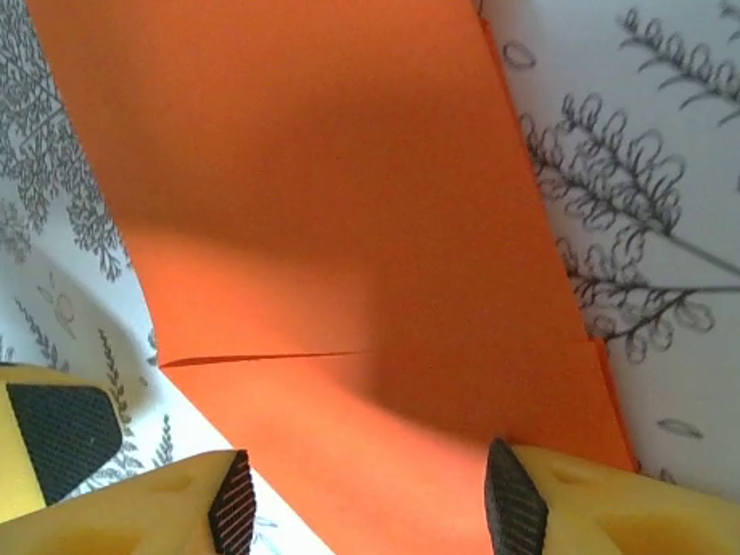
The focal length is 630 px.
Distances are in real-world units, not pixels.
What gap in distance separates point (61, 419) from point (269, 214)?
0.072 m

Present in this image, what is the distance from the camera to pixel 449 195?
0.087 meters

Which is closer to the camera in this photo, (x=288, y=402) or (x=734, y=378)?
(x=734, y=378)

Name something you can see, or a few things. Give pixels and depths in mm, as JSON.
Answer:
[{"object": "paper", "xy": [316, 140], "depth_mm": 98}]

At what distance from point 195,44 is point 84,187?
5.6cm

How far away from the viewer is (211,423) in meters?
0.136

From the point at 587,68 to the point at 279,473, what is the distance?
0.308 feet

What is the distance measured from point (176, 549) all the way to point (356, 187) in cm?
5.4

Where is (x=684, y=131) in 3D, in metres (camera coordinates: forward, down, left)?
(0.070, -0.017, -0.036)

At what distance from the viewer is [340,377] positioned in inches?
4.29

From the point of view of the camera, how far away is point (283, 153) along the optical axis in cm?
10.2

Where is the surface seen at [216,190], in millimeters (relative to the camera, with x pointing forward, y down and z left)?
(115, -16, 28)

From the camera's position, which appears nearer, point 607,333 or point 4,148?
point 607,333

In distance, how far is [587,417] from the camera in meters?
0.085

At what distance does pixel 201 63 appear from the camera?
108 millimetres

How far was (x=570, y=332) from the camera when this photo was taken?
0.272 feet

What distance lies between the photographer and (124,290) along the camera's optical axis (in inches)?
5.73

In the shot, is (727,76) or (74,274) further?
(74,274)
